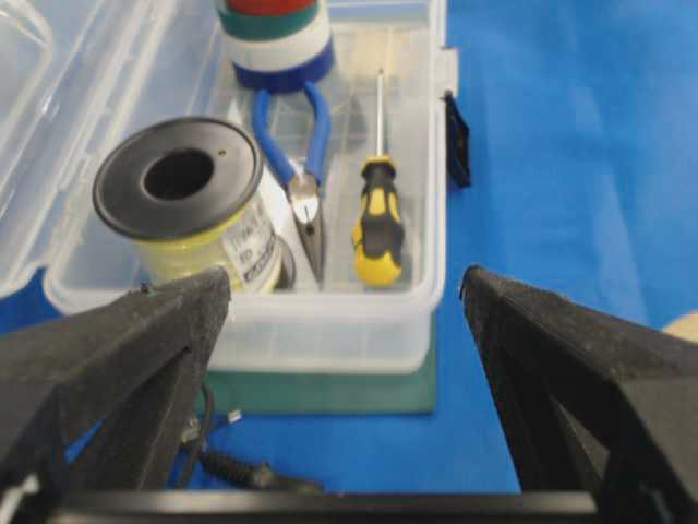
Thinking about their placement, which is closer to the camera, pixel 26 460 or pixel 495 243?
pixel 26 460

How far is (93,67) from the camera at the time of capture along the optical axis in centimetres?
50.5

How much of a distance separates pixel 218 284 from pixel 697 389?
4.02 inches

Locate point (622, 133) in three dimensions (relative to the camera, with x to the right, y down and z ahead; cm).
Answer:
(18.0, -7.8, 43.7)

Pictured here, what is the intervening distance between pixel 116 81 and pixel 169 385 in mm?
319

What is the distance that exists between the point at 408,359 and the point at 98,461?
0.742 feet

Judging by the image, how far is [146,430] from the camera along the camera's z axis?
0.130m

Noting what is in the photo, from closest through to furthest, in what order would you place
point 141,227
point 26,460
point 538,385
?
point 26,460 < point 538,385 < point 141,227

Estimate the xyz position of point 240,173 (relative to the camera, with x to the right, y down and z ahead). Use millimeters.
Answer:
(-46, -40, 328)

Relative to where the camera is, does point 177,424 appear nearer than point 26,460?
No

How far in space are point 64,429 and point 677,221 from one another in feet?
1.250

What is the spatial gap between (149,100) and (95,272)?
4.98 inches

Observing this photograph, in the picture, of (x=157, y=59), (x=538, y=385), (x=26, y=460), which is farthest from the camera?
(x=157, y=59)

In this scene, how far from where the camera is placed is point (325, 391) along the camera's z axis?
1.155 feet

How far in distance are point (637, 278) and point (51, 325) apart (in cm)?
33.1

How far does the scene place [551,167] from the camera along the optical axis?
42.7 centimetres

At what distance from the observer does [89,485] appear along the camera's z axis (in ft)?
0.395

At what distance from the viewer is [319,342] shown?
1.071 feet

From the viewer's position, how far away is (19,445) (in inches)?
3.47

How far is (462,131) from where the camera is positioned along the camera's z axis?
1.453 ft

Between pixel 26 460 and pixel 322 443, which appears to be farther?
pixel 322 443

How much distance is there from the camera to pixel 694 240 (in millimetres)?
383

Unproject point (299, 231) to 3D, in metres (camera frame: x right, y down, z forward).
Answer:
(-0.022, -0.015, 0.404)
